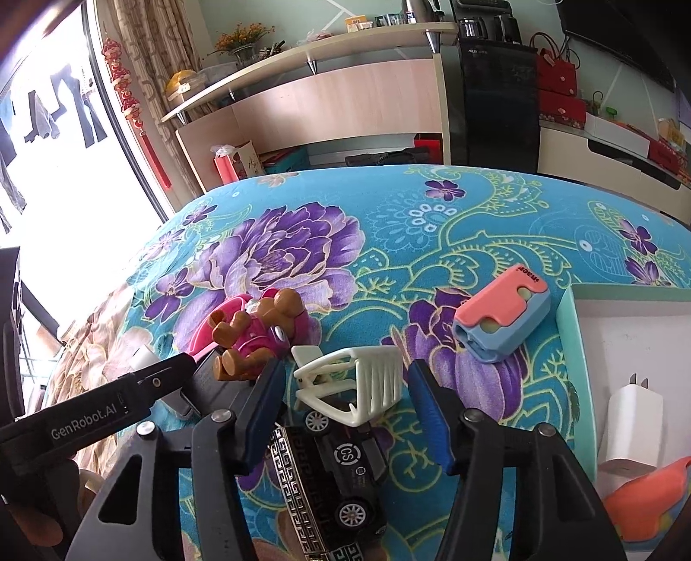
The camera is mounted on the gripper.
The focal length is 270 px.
depth of the black cabinet @ (497, 99)
about 70.1 cm
depth of the black toy car @ (346, 483)
about 8.4 cm
depth of the pup @ (255, 332)
about 13.0 cm
